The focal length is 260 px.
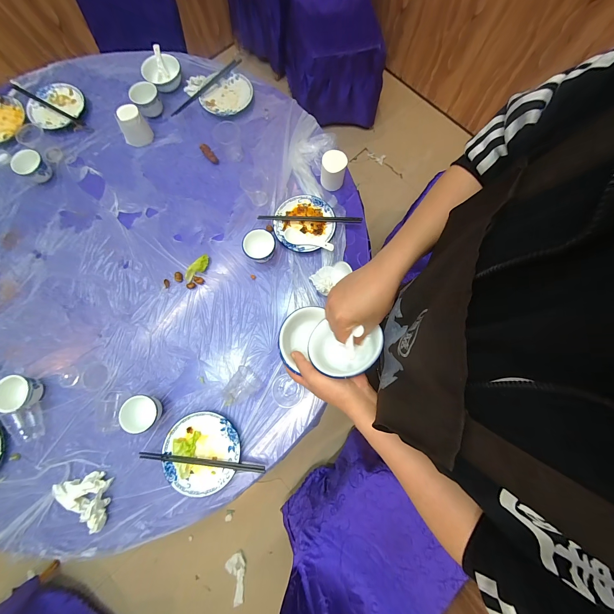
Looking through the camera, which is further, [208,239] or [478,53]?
[478,53]

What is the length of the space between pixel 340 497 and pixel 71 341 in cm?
89.0

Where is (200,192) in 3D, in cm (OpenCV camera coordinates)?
(-28.9, -30.9, 71.4)

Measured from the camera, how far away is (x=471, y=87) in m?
1.385

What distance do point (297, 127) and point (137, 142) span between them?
44.5 cm

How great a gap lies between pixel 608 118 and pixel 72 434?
879 mm

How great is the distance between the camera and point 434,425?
0.211m

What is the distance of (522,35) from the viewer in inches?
43.41

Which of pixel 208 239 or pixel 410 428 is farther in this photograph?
pixel 208 239

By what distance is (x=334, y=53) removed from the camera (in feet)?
3.782

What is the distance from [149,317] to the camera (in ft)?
2.059

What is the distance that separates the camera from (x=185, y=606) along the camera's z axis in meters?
1.135

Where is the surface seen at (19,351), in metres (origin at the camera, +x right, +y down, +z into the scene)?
(-0.651, 0.100, 0.598)

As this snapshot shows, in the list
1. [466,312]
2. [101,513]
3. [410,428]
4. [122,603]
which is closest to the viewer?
[466,312]

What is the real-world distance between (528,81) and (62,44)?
207.1cm

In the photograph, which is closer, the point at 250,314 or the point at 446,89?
the point at 250,314

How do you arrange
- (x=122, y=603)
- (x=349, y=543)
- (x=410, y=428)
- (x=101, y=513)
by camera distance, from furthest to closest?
(x=122, y=603)
(x=349, y=543)
(x=101, y=513)
(x=410, y=428)

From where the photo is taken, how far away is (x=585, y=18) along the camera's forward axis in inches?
36.96

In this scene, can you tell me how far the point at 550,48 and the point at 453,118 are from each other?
20.43 inches

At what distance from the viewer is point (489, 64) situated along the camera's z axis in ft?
4.181

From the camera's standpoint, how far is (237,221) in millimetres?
695

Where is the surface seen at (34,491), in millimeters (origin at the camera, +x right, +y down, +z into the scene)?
(-552, 374, 535)

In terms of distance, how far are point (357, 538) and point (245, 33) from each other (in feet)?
7.729
